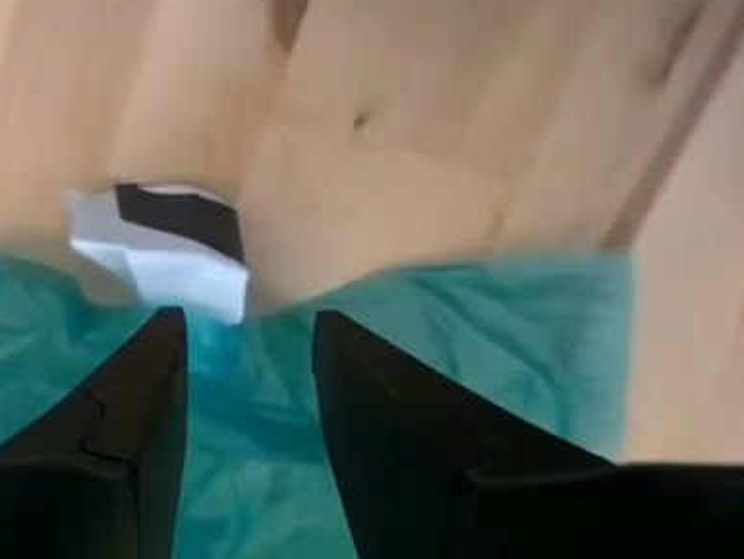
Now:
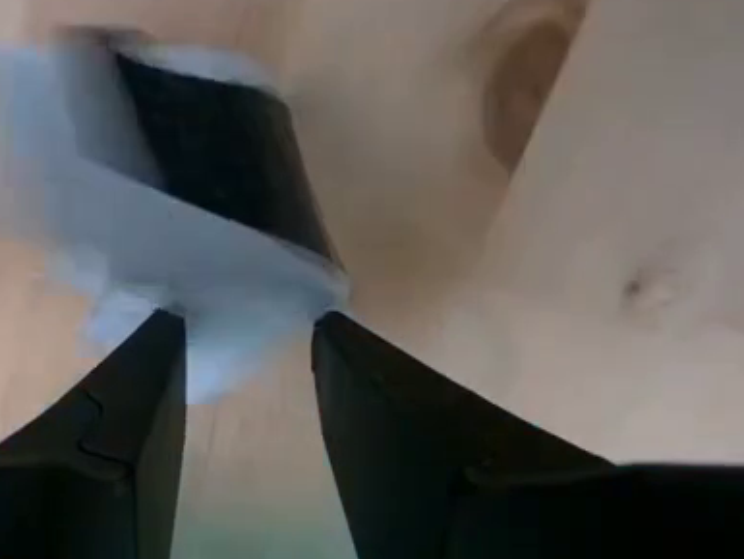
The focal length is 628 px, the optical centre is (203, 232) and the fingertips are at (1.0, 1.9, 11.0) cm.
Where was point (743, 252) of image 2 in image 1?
[415, 103]
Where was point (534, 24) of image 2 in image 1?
out of view
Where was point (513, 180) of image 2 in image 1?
[289, 57]
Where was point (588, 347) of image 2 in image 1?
[336, 157]
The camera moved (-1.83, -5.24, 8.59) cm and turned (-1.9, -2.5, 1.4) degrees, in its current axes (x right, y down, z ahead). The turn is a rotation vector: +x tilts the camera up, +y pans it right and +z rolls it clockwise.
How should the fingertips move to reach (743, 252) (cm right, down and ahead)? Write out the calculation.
Same point in image 1: (415, 103)
Lens distortion: small
Corrected for the turn = (415, 103) rotated by (1.9, 2.5, -1.4) degrees = (444, 73)
Parallax in x = 444 − 743 = -299 px
Pixels from centre = 444 − 203 = 241 px
Depth = (focal length × move right − pixels from centre × move ahead) / parallax = (628 × (-1.83) − 241 × 8.59) / (-299) = (-1149.24 − 2070.19) / (-299) = -3219.43 / (-299) = 10.8 cm
Right of the camera = (x − centre x) × depth / focal length = (743 − 203) × 10.8 / 628 = 9.3 cm
Down from the camera = (y − centre y) × depth / focal length = (252 − 232) × 10.8 / 628 = 0.3 cm
From the fingertips = (right, down, depth) − fingertips = (9.3, 0.3, 10.8) − (1.0, 1.9, 11.0) = (8.3, -1.6, -0.2) cm
If I closed now, would that point be between the fingertips? no
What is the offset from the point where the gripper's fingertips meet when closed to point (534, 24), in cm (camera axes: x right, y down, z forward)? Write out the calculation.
Same point in image 1: out of view, so can't triangulate
Depth ≈ 9.8 cm
Right of the camera = (x − centre x) × depth / focal length = (534 − 203) × 9.8 / 628 = 5.2 cm
Down from the camera = (y − centre y) × depth / focal length = (24 − 232) × 9.8 / 628 = -3.2 cm
From the fingertips = (right, down, depth) − fingertips = (5.2, -3.2, 9.8) − (1.0, 1.9, 11.0) = (4.2, -5.1, -1.2) cm
If I closed now, would that point be between the fingertips? no
